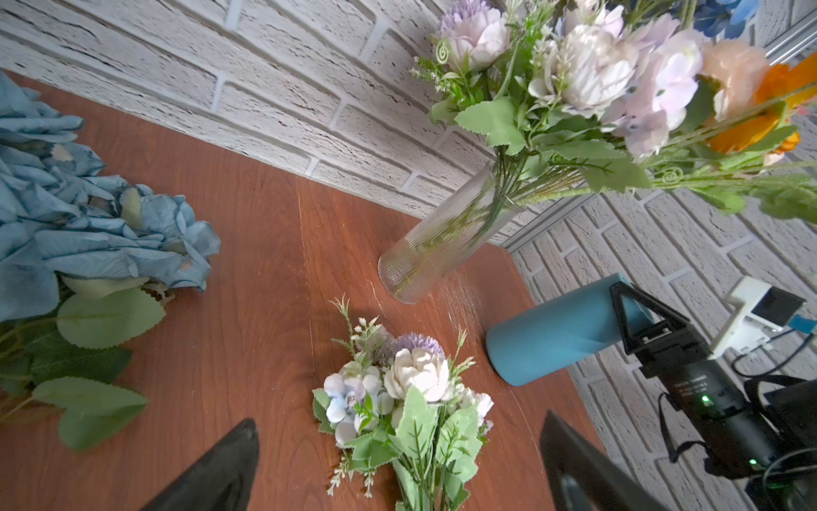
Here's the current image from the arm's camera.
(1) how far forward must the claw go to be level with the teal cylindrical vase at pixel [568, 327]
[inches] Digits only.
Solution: 10.0
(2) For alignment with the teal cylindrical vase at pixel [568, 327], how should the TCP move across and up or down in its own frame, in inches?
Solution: 9.2 right, 6.3 down
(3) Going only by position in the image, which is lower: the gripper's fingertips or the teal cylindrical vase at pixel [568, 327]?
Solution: the gripper's fingertips
